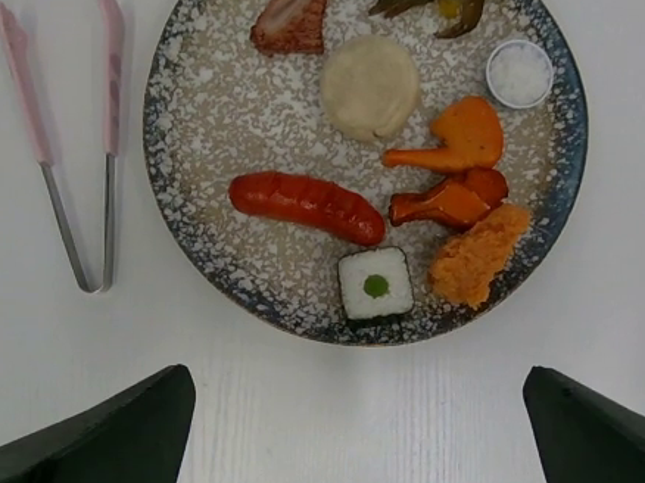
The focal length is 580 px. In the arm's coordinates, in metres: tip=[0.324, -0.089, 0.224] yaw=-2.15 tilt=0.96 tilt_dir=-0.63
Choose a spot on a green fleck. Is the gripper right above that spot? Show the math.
Green fleck: at (376, 286)
Going straight down, the gripper lands at: (337, 372)
Gap right in the image ~ 0.020 m
Gap up in the image ~ 0.050 m
Image right, in the arm's axes = (cos(yaw), sin(yaw)) = (cos(-2.15), sin(-2.15)) = (-0.547, -0.837)
Image up, in the arm's axes = (-sin(yaw), cos(yaw)) = (0.837, -0.547)
Move = gap right * image right + gap up * image up = 0.020 * (-0.547, -0.837) + 0.050 * (0.837, -0.547) = (0.031, -0.044) m
Target = tip + move = (0.324, -0.089) + (0.031, -0.044) = (0.355, -0.133) m
Distance to move = sqrt(0.031**2 + (-0.044)**2) = 0.054 m
Lined up (within 0.02 m)? 0.054 >= 0.02, so no
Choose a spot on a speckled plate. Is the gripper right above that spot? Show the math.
Speckled plate: at (231, 112)
Going straight down, the gripper lands at: (337, 372)
Gap right in the image ~ -0.070 m
Gap up in the image ~ 0.160 m
Image right, in the arm's axes = (cos(yaw), sin(yaw)) = (cos(-2.15), sin(-2.15)) = (-0.547, -0.837)
Image up, in the arm's axes = (-sin(yaw), cos(yaw)) = (0.837, -0.547)
Move = gap right * image right + gap up * image up = -0.070 * (-0.547, -0.837) + 0.160 * (0.837, -0.547) = (0.172, -0.029) m
Target = tip + move = (0.324, -0.089) + (0.172, -0.029) = (0.496, -0.118) m
Distance to move = sqrt(0.172**2 + (-0.029)**2) = 0.174 m
Lined up (within 0.02 m)? 0.174 >= 0.02, so no
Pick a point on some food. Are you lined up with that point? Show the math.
Food: at (370, 77)
Going straight down, the gripper lands at: (337, 372)
Gap right in the image ~ 0.014 m
Gap up in the image ~ 0.169 m
Image right, in the arm's axes = (cos(yaw), sin(yaw)) = (cos(-2.15), sin(-2.15)) = (-0.547, -0.837)
Image up, in the arm's axes = (-sin(yaw), cos(yaw)) = (0.837, -0.547)
Move = gap right * image right + gap up * image up = 0.014 * (-0.547, -0.837) + 0.169 * (0.837, -0.547) = (0.134, -0.104) m
Target = tip + move = (0.324, -0.089) + (0.134, -0.104) = (0.458, -0.193) m
Distance to move = sqrt(0.134**2 + (-0.104)**2) = 0.170 m
Lined up (within 0.02 m)? 0.170 >= 0.02, so no
